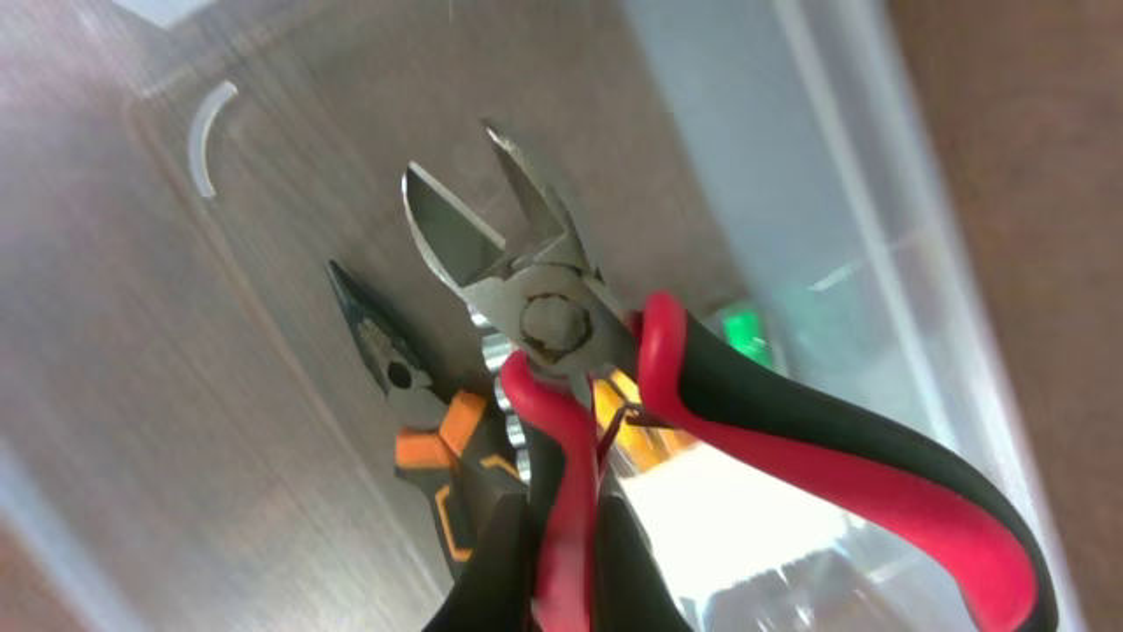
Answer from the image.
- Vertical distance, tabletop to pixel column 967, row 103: 0.000 m
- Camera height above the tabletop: 0.206 m
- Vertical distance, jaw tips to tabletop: 0.120 m
